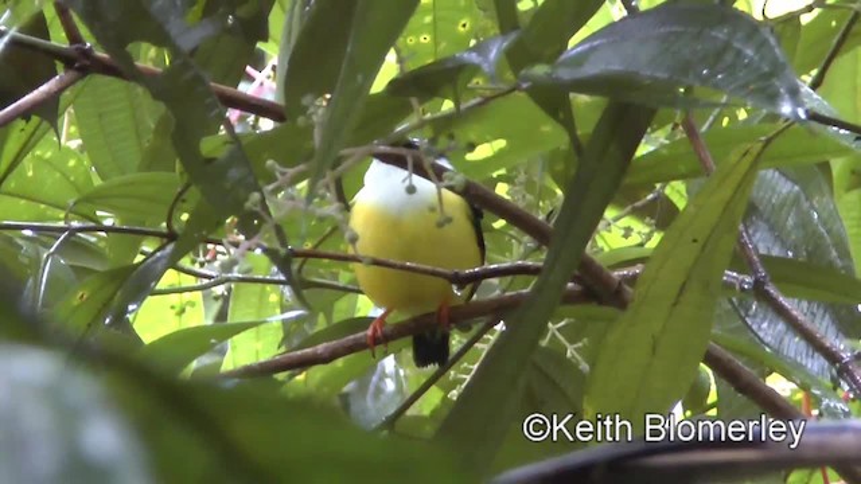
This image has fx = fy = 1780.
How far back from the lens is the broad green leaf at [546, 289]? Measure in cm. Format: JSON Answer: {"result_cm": 59.9}
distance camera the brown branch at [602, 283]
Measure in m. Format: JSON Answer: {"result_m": 0.761}
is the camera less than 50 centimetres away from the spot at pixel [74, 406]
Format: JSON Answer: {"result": true}
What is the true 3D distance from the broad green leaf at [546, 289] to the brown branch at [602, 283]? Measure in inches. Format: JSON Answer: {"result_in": 6.5}
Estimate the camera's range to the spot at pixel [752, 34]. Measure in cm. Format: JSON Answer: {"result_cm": 55.8}
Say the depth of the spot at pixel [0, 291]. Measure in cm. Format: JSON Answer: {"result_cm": 35.2}
